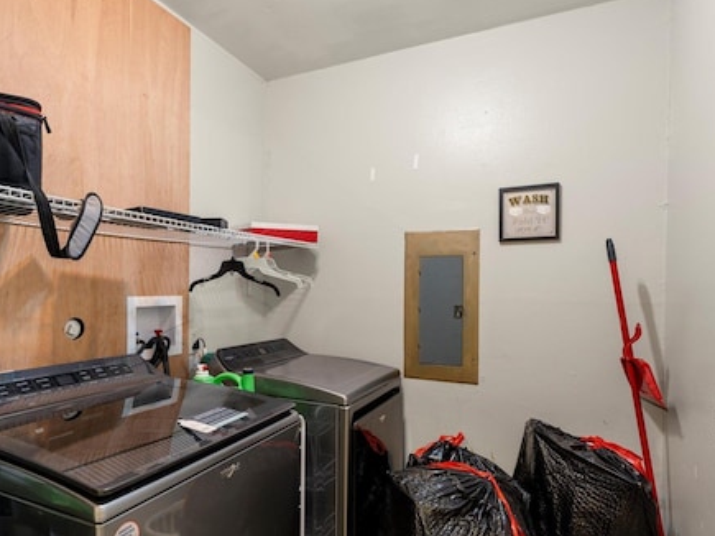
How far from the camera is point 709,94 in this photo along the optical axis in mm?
1473

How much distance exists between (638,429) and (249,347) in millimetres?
1656

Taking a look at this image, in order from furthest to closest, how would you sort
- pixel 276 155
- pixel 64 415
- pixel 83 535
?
pixel 276 155
pixel 64 415
pixel 83 535

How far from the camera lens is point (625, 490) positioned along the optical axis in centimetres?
155

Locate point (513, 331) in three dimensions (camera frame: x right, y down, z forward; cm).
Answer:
(70, 30, 211)

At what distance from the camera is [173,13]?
6.49 feet

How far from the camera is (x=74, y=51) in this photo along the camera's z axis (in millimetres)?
1520

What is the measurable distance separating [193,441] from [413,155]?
178 cm

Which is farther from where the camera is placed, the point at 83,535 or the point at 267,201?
the point at 267,201

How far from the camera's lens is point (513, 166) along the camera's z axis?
7.07 ft

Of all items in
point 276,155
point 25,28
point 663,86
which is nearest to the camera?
point 25,28

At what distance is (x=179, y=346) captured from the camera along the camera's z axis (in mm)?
1945

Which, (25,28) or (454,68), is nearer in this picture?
(25,28)

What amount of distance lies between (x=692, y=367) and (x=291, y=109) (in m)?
2.20

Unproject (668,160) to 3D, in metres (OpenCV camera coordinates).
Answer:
(1.23, -0.43, 1.95)

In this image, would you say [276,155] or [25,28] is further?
[276,155]

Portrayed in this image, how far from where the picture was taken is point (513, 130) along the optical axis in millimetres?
2165

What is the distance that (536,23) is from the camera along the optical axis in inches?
85.0

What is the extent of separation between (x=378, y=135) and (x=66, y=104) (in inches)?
57.3

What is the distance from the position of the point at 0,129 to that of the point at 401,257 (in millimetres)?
1723

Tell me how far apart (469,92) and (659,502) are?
1.95 m

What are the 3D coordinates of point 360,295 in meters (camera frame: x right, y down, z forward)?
(0.00, 0.15, 2.39)

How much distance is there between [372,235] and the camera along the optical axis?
94.0 inches
